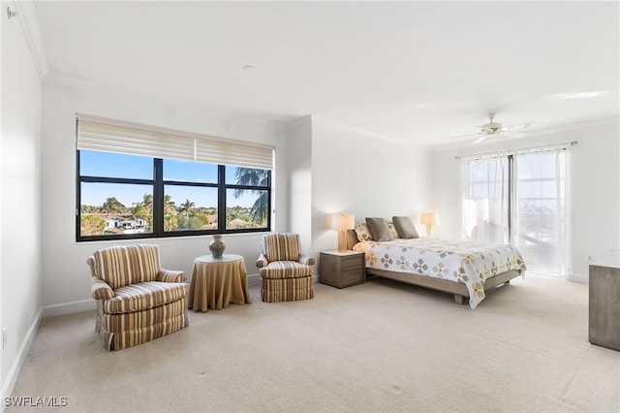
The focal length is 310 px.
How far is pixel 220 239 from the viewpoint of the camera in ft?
12.6

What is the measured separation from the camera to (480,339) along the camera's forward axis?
9.29 feet

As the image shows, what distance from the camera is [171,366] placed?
7.59ft

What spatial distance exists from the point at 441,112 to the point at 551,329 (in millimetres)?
3019

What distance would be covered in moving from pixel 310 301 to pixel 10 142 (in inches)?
126

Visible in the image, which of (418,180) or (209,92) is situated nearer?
(209,92)

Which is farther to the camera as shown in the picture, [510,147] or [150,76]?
[510,147]

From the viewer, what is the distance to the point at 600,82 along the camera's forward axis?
11.3 feet

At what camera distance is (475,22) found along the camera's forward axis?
236 cm

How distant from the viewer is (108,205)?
3844 mm

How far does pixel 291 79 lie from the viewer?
342cm

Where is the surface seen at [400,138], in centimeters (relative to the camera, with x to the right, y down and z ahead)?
(181, -137, 621)

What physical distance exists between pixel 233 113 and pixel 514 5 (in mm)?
3606

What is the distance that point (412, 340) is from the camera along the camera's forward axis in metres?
2.80

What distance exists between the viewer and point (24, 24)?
7.57 ft

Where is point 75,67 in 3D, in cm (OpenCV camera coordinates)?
(-239, -142, 316)

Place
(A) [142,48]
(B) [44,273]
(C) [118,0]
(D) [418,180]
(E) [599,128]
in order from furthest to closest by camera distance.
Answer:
(D) [418,180], (E) [599,128], (B) [44,273], (A) [142,48], (C) [118,0]

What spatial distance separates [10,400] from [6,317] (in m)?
0.50

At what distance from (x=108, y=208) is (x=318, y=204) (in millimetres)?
2877

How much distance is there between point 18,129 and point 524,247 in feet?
23.2

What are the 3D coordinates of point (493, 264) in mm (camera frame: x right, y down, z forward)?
(2482, 779, 4191)

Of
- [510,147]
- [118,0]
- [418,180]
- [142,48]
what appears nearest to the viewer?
[118,0]

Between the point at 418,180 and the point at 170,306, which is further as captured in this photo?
the point at 418,180
